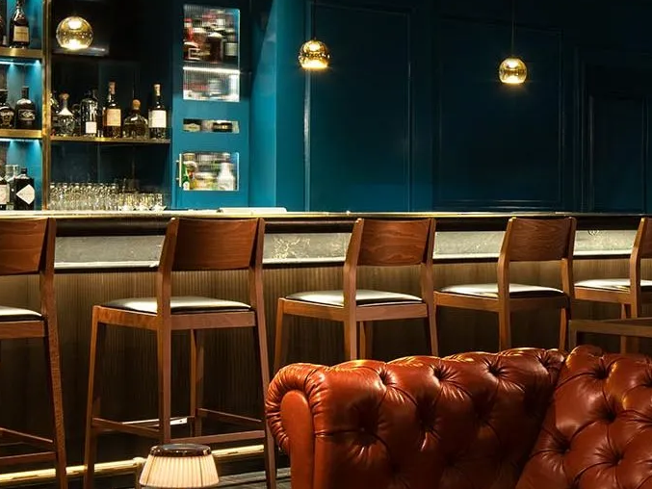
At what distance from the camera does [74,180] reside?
9.58 m

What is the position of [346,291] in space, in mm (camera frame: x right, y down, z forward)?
(81, 170, 5923)

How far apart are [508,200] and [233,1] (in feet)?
7.51

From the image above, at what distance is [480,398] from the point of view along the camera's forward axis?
3.70m

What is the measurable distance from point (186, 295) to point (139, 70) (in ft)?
12.3

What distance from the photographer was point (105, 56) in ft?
31.4

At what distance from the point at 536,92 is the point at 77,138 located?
3246 mm

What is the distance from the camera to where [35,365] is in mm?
5995

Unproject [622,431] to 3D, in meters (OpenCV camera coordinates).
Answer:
(0.67, 0.43, 3.59)

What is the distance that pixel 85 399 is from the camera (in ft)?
20.1

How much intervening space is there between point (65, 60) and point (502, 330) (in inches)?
157

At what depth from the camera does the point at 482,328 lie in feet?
23.6

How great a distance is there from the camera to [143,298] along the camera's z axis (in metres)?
6.17

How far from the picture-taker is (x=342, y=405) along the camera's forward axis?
11.5 ft

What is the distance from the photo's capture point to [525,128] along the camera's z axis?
1084 cm

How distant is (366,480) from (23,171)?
6.11 meters

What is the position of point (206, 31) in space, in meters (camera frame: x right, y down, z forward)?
(-0.70, -1.29, 9.89)
